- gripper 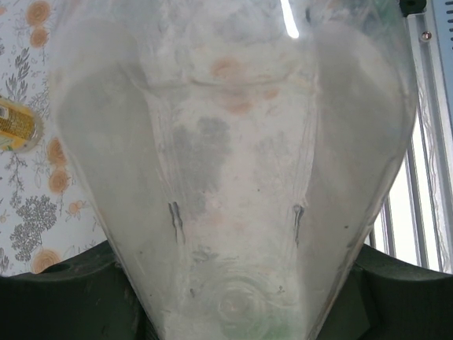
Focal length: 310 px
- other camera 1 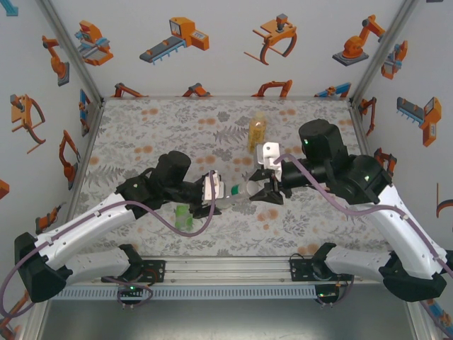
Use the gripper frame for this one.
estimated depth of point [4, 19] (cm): 46
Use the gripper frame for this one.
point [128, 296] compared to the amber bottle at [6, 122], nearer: point [128, 296]
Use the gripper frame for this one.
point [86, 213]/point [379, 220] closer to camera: point [379, 220]
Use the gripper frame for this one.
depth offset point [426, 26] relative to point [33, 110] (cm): -8
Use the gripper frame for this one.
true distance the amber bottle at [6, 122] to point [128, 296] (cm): 37
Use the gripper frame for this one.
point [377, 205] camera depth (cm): 32
